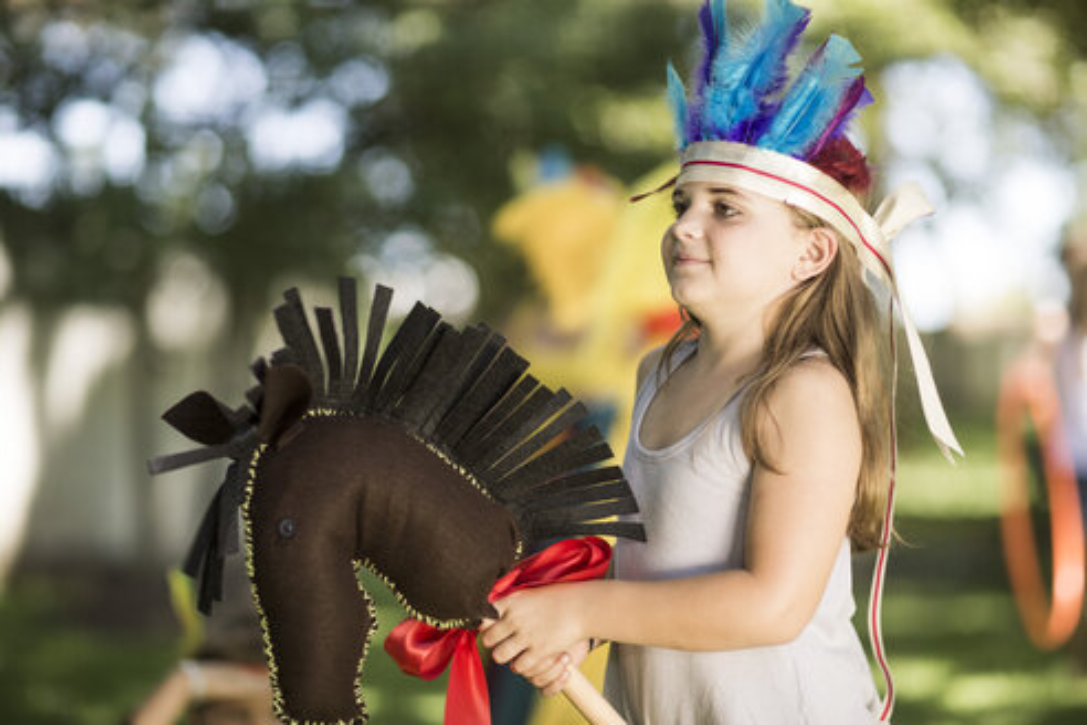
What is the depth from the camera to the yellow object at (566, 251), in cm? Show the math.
Edges: (507, 202), (586, 324)
Actual span across the view ≈ 23.6 cm
Apparent span = √((586 - 507)² + (324 - 202)²) = 145 px
Focal length ≈ 3340 px
Distance from the camera = focal length · actual span / apparent span = 3340 · 23.6 / 145 = 543.6 cm
